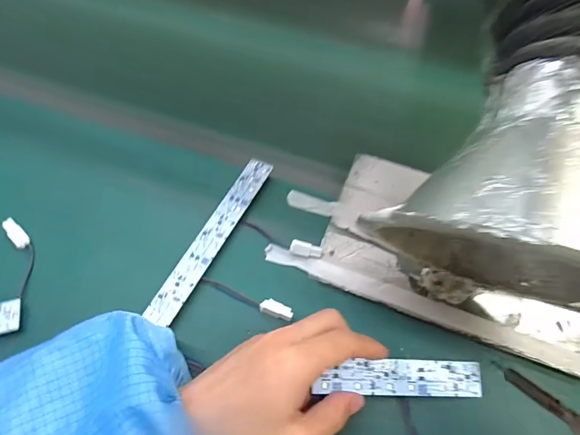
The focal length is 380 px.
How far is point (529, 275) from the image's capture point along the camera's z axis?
11.17 inches

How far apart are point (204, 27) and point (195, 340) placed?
430 mm

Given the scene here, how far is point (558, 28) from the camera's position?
220 mm

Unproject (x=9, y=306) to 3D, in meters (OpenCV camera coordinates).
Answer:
(-0.226, 0.072, 0.294)

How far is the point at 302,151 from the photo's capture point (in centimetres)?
55.9

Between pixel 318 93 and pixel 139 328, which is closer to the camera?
pixel 139 328

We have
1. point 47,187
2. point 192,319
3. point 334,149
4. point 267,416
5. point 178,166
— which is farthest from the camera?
point 47,187

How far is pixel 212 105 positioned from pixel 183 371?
1.198ft

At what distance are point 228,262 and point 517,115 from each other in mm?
230

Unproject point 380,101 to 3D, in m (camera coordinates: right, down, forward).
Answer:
(0.124, -0.160, 0.532)

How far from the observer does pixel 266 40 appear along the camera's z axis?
0.544m

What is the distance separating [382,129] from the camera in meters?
0.533

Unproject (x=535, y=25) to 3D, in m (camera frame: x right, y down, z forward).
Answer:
(0.141, -0.111, 0.227)

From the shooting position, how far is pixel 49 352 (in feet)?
0.736

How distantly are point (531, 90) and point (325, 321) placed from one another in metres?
0.185

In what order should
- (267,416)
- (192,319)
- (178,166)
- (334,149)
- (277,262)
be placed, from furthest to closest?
1. (334,149)
2. (178,166)
3. (277,262)
4. (192,319)
5. (267,416)

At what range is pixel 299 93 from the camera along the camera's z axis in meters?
0.551

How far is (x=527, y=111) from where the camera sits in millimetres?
217

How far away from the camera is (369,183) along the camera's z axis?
371mm

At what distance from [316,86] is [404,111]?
128 millimetres

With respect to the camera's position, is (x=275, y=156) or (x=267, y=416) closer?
(x=267, y=416)

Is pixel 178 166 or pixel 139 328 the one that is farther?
pixel 178 166

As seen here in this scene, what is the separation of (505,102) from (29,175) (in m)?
0.704
